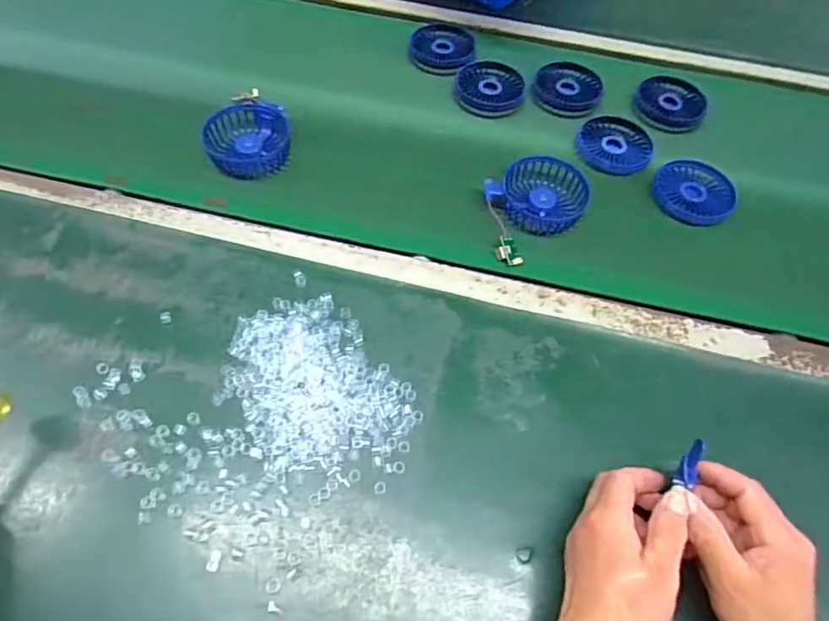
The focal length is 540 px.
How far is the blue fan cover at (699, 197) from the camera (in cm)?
60.4
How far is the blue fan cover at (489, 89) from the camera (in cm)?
68.7
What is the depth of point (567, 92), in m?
0.685
